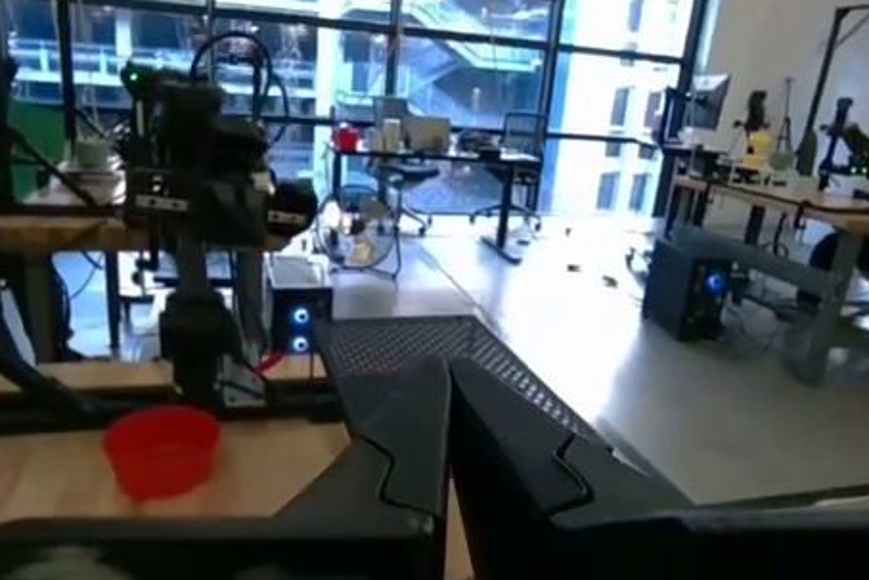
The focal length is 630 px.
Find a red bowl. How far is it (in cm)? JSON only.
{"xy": [161, 441], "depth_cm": 68.6}
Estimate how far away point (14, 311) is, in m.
1.741
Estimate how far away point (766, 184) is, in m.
3.401
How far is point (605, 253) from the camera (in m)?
5.063
